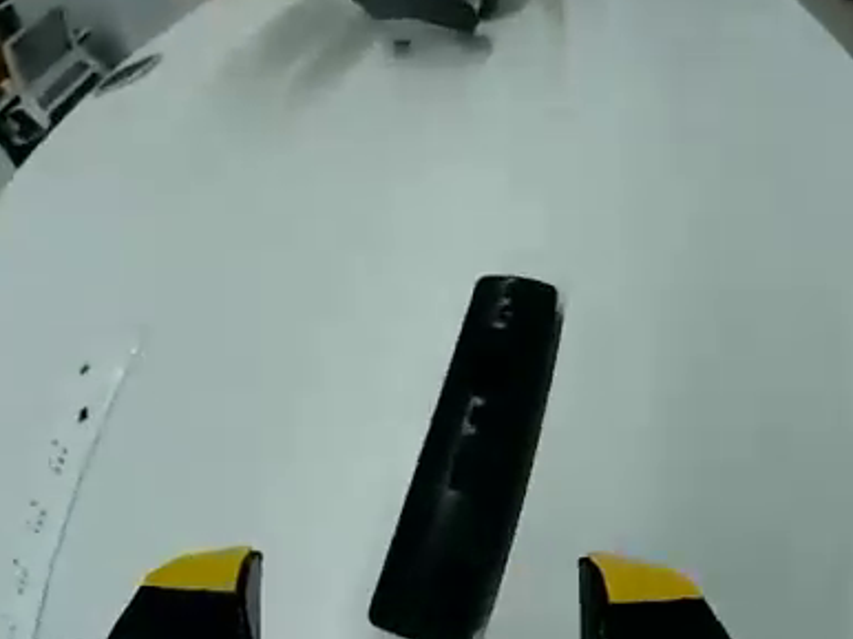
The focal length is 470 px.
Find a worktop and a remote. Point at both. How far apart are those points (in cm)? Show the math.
Worktop: pixel (756, 330), depth ~ 18.2 cm
Remote: pixel (467, 458), depth ~ 17.0 cm
Gap in the image plane ~ 14.9 cm
Depth gap = 18.2 - 17.0 = 1.2 cm
Total distance = sqrt(gap in the image plane**2 + depth gap**2) = sqrt(14.9**2 + 1.2**2) = 14.9 cm
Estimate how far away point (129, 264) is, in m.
0.290
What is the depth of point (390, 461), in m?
0.185
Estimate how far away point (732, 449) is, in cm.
15.8
